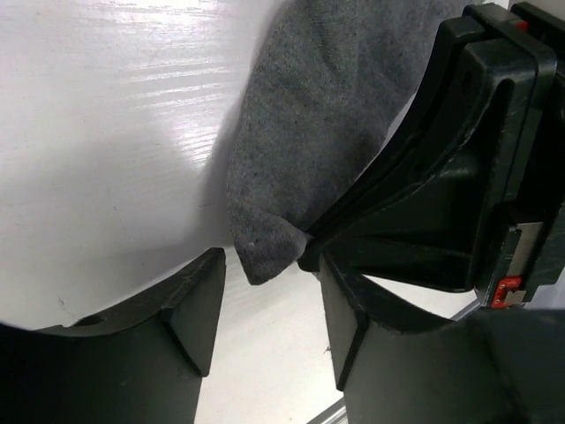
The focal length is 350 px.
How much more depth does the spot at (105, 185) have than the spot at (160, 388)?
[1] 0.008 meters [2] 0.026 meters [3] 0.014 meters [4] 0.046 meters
[4] 0.046 meters
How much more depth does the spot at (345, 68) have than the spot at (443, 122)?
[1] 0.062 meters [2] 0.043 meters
[2] 0.043 meters
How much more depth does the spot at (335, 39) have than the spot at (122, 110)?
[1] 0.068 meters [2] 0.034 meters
[2] 0.034 meters
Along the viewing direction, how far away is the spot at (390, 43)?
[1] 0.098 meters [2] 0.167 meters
[2] 0.167 meters
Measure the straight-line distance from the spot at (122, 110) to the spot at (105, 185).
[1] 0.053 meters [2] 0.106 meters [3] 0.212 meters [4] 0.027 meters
[4] 0.027 meters
